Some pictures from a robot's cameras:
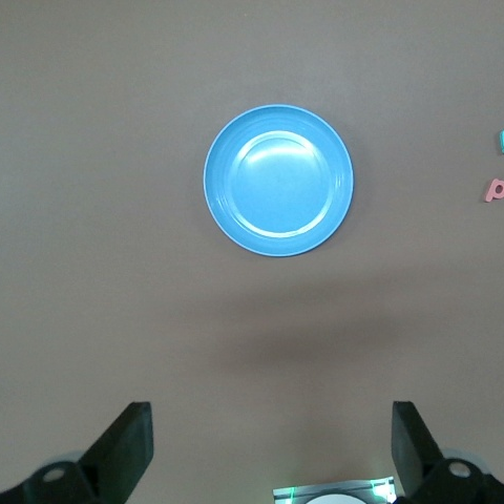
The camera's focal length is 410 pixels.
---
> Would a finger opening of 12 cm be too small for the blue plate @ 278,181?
Yes.
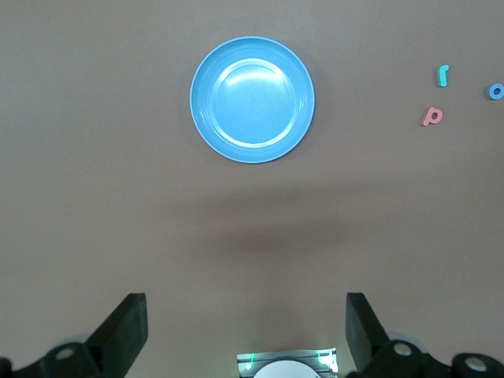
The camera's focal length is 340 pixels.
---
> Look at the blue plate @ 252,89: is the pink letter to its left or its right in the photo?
Right.
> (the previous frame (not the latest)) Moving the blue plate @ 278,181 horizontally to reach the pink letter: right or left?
Right.
